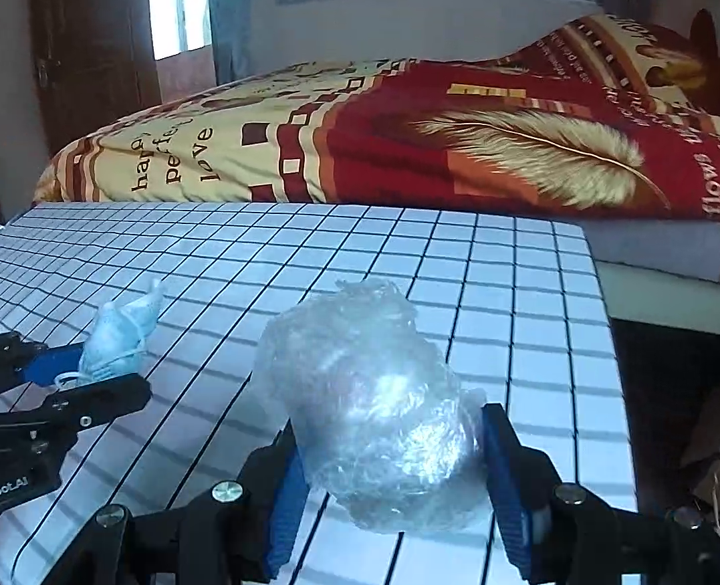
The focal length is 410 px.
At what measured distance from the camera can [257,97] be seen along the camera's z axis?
0.86m

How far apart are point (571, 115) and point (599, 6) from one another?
4.882 ft

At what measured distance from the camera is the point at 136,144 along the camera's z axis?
0.67 meters

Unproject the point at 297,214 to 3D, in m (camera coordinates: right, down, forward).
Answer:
(-0.082, -0.100, 0.521)

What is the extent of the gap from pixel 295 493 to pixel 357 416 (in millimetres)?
26

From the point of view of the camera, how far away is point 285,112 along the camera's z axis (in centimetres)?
61.1

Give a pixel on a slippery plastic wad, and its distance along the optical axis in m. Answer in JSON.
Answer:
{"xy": [379, 415], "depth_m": 0.086}

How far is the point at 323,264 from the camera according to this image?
1.355 feet

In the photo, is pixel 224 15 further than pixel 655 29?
Yes

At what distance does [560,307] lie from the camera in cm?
31.7

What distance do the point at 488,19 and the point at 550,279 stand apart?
1.70m

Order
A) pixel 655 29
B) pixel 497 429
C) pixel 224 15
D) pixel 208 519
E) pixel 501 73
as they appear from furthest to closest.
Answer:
1. pixel 224 15
2. pixel 655 29
3. pixel 501 73
4. pixel 497 429
5. pixel 208 519

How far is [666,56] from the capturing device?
0.82 metres

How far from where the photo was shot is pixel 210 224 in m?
0.53

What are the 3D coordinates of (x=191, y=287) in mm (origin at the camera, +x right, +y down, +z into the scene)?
(-177, -7, 407)

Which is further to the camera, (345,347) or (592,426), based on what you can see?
(592,426)

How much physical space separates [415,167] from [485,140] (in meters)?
0.10

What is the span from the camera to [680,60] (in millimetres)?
801
